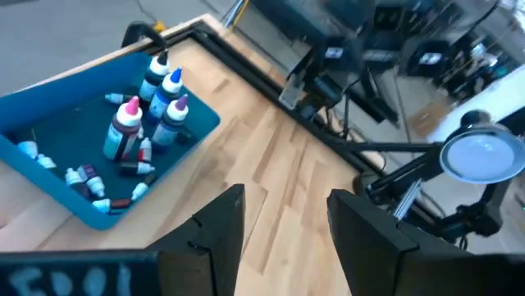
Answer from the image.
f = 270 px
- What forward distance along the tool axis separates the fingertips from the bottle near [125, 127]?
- About 22.8 centimeters.
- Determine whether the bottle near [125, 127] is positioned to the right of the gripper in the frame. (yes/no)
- No.
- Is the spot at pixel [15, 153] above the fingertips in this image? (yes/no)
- Yes.
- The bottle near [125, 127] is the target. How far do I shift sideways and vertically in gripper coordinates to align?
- 18.8 centimeters left and 3.1 centimeters down.
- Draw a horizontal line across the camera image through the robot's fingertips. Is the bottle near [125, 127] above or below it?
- Above.
